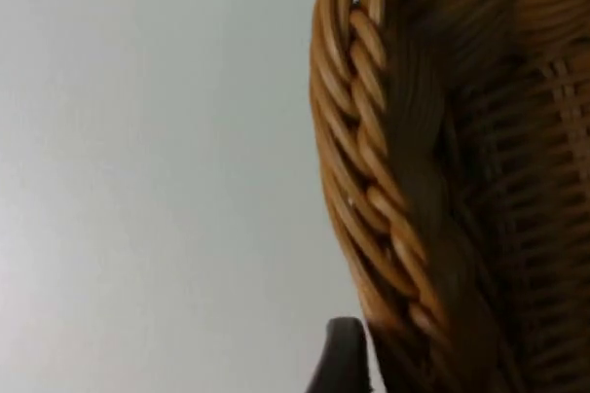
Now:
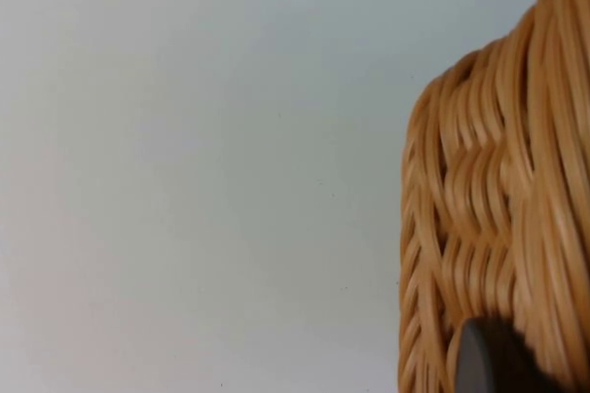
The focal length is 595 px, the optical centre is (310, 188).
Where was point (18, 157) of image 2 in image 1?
[50, 96]
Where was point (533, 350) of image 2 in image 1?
on the gripper
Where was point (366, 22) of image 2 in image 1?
out of view
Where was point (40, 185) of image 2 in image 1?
[83, 140]
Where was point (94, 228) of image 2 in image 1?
[164, 208]
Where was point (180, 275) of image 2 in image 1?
[301, 291]
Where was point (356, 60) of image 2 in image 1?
out of view
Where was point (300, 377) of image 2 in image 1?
out of view
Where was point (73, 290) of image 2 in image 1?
[134, 307]
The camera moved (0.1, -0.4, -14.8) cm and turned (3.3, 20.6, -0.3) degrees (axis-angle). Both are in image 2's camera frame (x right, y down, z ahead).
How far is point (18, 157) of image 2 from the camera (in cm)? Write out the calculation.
Match in image 1: (50, 96)
Lens distortion: small
With the camera's turn undone = (50, 96) rotated by (-3.3, -20.6, 0.3) degrees = (-264, 108)
Disparity in x = -264 - 18 = -282 px
Pixels from centre = -264 - 310 = -574 px
Depth = (focal length * move right - pixels from centre * move ahead) / disparity = (595 * 0.1 - (-574) * (-14.8)) / (-282) = (59.5 - 8495.2) / (-282) = -8435.7 / (-282) = 29.9 cm
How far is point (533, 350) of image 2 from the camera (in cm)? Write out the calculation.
Match in image 1: it moves with the camera, so can't triangulate
Depth ~ 9.4 cm
